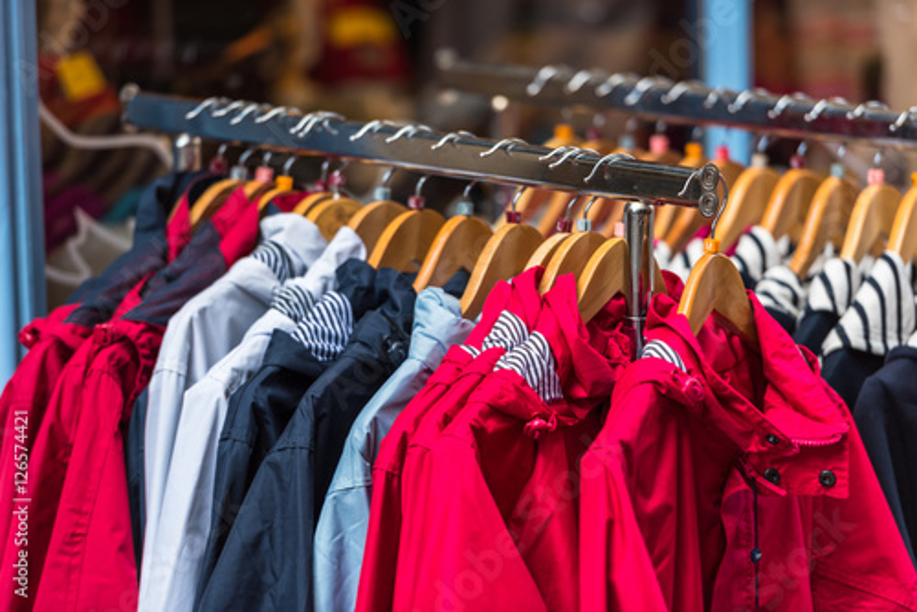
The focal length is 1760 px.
What is the true 3D distance from the clothing rack located at (452, 163) to the collar located at (756, 400) in feet? A rough figure will do.
=> About 2 ft
What's the distance from my viewpoint to the collar located at (756, 400) in feet? A rough figure will do.
=> About 8 ft
